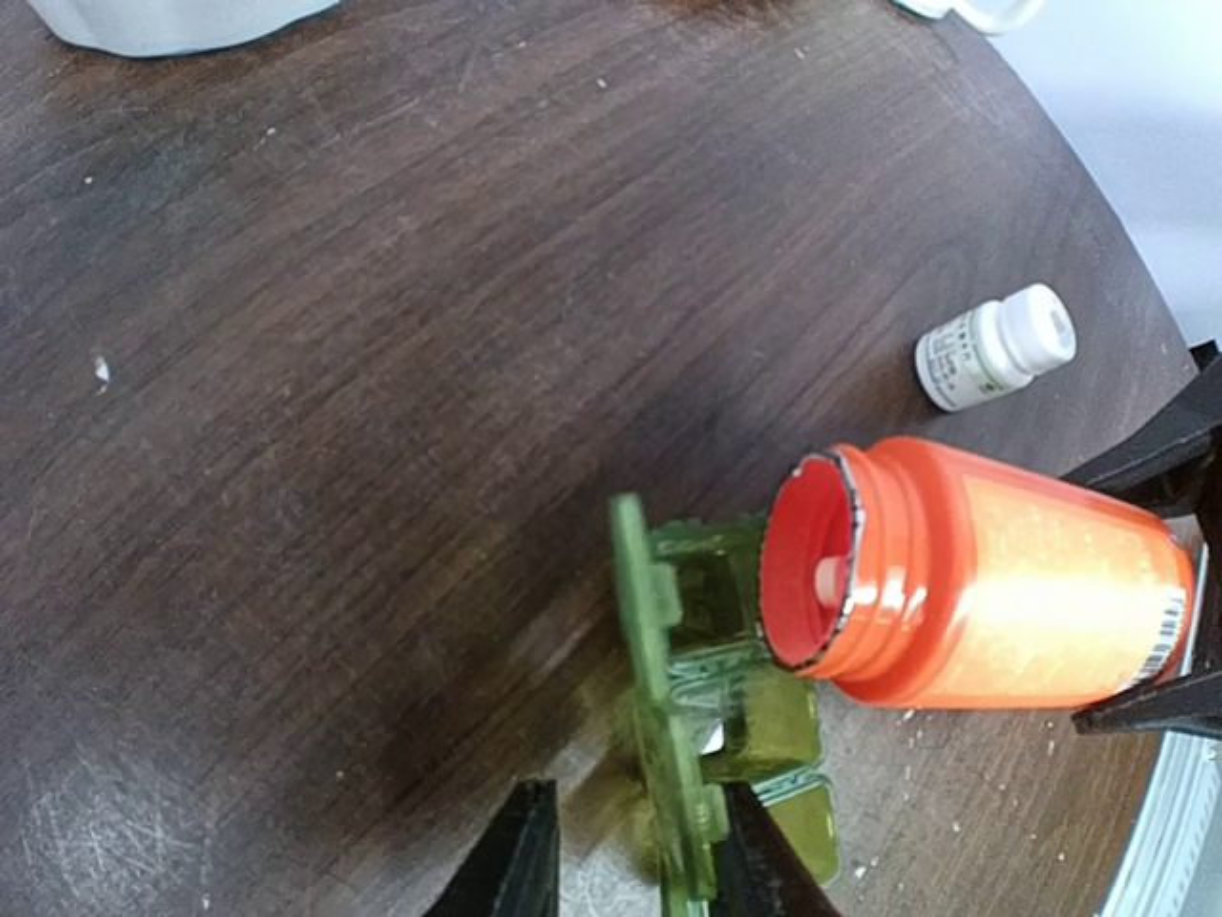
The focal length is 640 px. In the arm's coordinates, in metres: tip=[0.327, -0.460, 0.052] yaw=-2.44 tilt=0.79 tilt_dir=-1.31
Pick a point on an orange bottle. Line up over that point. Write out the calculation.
Orange bottle: at (936, 574)
Going straight down, the gripper lands at: (560, 770)
Offset right in the image ≈ 0.043 m
Offset up in the image ≈ 0.037 m
Image right, in the arm's axes = (cos(yaw), sin(yaw)) = (cos(-2.44), sin(-2.44)) = (-0.764, -0.645)
Image up, in the arm's axes = (-sin(yaw), cos(yaw)) = (0.645, -0.764)
Move = offset right × image right + offset up × image up = 0.043 × (-0.764, -0.645) + 0.037 × (0.645, -0.764) = (-0.009, -0.056) m
Target = tip + move = (0.327, -0.460) + (-0.009, -0.056) = (0.318, -0.516) m
Distance to move = √((-0.009)² + (-0.056)²) = 0.057 m
Already lined up (within 0.02 m)? 0.057 ≥ 0.02, so no
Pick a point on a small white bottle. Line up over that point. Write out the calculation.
Small white bottle: at (986, 354)
Going straight down, the gripper lands at: (560, 770)
Offset right in the image ≈ 0.120 m
Offset up in the image ≈ 0.111 m
Image right, in the arm's axes = (cos(yaw), sin(yaw)) = (cos(-2.44), sin(-2.44)) = (-0.764, -0.645)
Image up, in the arm's axes = (-sin(yaw), cos(yaw)) = (0.645, -0.764)
Move = offset right × image right + offset up × image up = 0.120 × (-0.764, -0.645) + 0.111 × (0.645, -0.764) = (-0.020, -0.162) m
Target = tip + move = (0.327, -0.460) + (-0.020, -0.162) = (0.307, -0.622) m
Distance to move = √((-0.020)² + (-0.162)²) = 0.163 m
Already lined up (within 0.02 m)? 0.163 ≥ 0.02, so no
